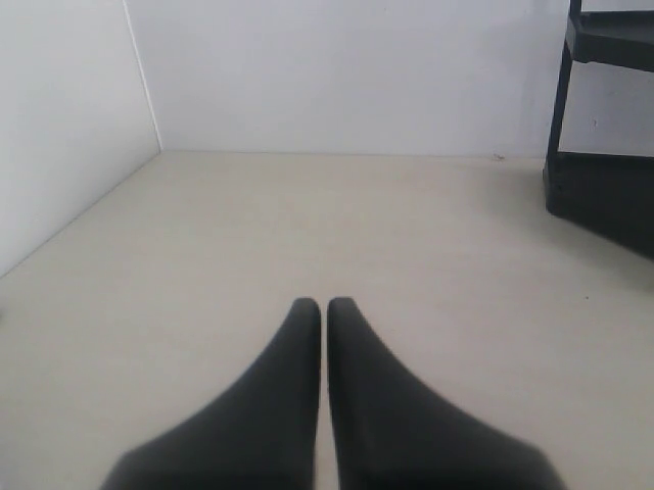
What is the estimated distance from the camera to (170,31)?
714 mm

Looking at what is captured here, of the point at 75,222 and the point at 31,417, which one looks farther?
the point at 75,222

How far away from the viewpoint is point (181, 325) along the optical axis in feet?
1.428

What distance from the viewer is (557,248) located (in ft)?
1.601

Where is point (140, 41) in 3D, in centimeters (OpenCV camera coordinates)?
(-26.7, -26.2, 73.4)

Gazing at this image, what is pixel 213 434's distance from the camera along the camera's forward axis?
2.43 inches

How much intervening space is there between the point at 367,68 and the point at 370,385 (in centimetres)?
63.2

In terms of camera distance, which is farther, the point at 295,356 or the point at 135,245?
the point at 135,245

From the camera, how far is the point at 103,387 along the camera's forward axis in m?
0.382

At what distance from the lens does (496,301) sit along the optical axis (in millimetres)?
428

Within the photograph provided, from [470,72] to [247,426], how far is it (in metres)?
0.639

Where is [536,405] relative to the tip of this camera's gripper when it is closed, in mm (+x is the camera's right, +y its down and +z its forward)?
(139, 90, 217)

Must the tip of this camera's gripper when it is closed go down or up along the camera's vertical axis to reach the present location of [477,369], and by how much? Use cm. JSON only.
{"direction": "down", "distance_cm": 7.5}

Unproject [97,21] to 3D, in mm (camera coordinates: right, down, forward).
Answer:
(-295, -260, 660)

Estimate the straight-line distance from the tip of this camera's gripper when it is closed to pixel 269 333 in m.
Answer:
0.310

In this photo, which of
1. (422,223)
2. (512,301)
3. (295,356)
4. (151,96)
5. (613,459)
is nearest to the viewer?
(295,356)

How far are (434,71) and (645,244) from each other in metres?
0.319

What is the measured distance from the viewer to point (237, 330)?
424 mm

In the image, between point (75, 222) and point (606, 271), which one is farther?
point (75, 222)

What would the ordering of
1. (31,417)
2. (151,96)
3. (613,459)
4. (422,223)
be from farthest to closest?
(151,96) → (422,223) → (31,417) → (613,459)

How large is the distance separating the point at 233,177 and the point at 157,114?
0.193m

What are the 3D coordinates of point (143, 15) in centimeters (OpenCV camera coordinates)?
(-25.5, -29.0, 71.3)

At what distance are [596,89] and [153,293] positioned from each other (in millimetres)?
542

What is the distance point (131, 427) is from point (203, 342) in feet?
0.277

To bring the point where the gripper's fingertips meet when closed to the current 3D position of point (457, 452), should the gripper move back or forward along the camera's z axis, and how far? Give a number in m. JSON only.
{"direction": "back", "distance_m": 0.064}

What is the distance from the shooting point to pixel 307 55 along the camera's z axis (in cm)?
67.5

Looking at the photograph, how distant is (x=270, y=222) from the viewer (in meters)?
0.580
